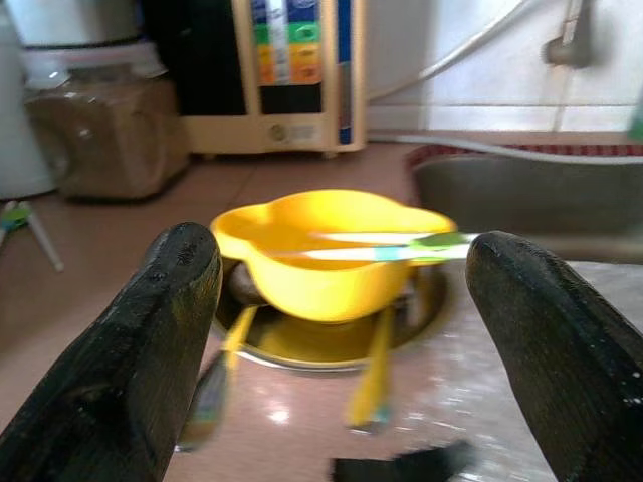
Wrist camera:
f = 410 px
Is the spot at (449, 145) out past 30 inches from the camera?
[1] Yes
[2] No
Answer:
[2] No
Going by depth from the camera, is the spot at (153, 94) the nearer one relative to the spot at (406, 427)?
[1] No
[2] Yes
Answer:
[1] No
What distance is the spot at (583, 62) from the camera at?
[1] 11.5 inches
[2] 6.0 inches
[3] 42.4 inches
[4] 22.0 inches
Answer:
[4] 22.0 inches
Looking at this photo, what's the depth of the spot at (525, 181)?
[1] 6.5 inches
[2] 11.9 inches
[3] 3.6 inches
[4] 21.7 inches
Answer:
[4] 21.7 inches
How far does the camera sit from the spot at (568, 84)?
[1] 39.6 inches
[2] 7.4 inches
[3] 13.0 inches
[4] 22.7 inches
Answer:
[4] 22.7 inches
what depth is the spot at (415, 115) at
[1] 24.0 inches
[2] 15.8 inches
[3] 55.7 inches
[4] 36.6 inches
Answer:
[1] 24.0 inches
